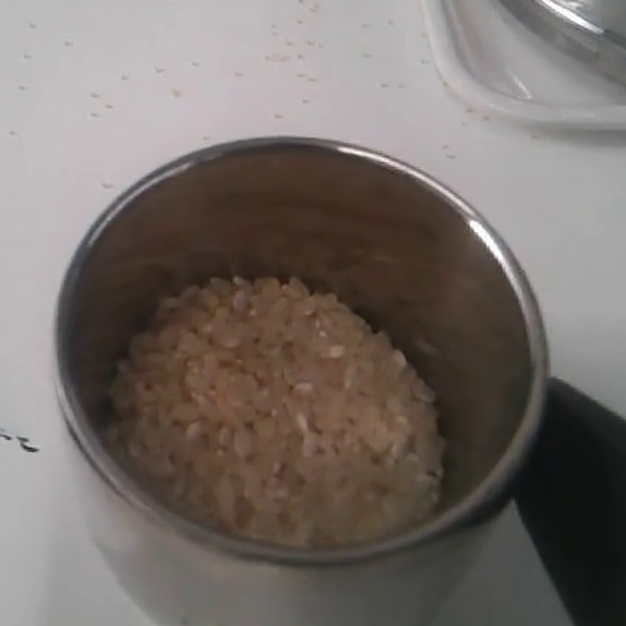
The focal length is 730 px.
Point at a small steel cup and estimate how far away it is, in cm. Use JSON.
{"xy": [335, 216], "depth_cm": 13.1}
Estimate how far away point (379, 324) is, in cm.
14.5
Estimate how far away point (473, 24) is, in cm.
25.2
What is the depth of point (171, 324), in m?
0.137
